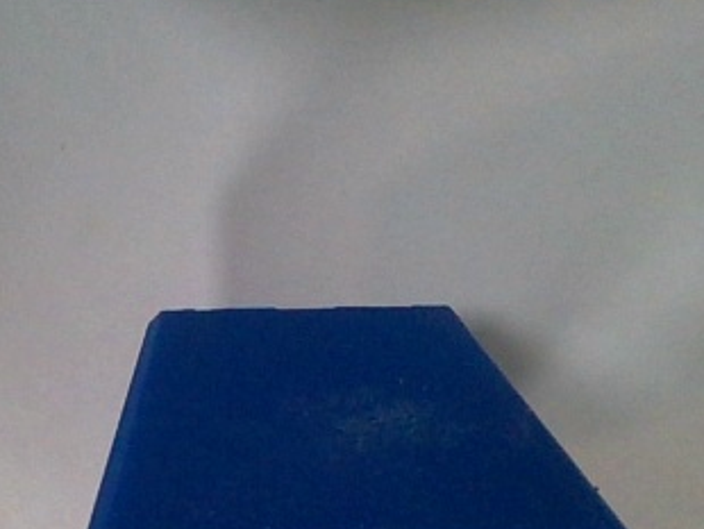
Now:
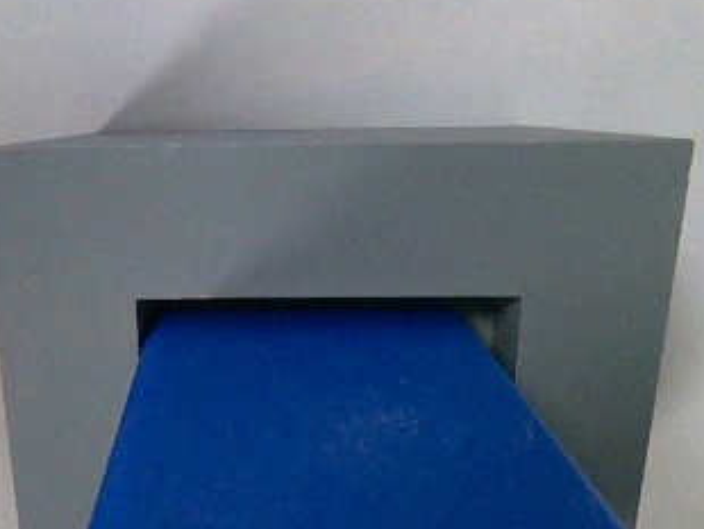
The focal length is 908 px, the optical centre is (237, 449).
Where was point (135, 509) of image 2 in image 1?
on the gripper
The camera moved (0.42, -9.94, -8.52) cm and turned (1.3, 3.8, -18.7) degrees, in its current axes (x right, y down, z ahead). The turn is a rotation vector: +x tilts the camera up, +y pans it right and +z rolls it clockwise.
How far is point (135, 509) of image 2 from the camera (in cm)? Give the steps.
Same point in image 1: it moves with the camera, so can't triangulate
Depth ~ 7.2 cm
